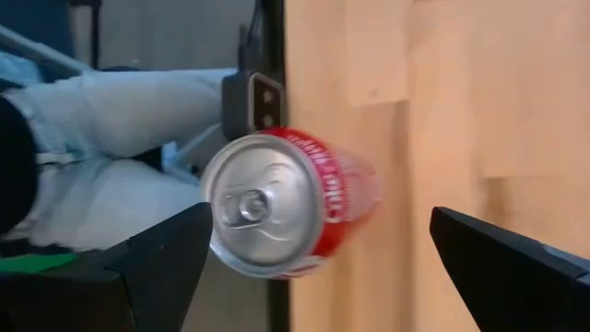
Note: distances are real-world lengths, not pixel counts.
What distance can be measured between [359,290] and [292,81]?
0.17m

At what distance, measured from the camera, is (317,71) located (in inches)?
9.58

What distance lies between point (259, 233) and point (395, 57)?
0.17 metres

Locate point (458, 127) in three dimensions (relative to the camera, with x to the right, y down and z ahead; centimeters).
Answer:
(10.8, -2.6, 20.2)

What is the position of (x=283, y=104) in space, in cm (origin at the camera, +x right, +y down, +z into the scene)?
(-1.3, -5.1, 24.4)

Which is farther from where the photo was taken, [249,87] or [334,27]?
[334,27]

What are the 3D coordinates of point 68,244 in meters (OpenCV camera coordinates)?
(-0.409, 0.138, 0.521)

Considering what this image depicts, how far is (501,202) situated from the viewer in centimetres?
19.1

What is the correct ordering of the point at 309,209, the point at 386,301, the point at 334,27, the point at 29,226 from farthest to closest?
the point at 29,226, the point at 334,27, the point at 386,301, the point at 309,209

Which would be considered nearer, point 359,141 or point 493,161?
point 493,161

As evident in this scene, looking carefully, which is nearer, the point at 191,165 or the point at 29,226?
the point at 29,226

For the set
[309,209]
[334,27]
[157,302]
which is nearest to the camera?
[157,302]

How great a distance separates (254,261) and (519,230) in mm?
171

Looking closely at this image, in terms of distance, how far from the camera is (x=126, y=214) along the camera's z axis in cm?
53.3

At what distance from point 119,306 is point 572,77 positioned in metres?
0.25

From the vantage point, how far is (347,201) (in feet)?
0.40

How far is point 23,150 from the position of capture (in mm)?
445

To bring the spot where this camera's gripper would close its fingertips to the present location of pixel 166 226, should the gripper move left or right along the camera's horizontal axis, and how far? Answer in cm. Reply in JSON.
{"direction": "left", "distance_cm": 4.7}

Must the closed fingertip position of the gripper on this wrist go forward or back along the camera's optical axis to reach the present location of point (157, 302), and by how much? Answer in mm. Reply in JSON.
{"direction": "back", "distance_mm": 38}

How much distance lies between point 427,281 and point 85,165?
567 mm

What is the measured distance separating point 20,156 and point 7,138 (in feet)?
0.09

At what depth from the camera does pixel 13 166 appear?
17.01 inches

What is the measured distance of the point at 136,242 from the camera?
7.2cm

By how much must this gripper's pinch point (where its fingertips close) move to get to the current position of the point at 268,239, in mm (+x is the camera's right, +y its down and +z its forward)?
(-23, 10, 6)

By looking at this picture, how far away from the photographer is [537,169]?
0.18 metres

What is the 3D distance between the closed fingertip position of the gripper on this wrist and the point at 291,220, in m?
0.01

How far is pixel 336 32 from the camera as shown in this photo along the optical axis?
23.8cm
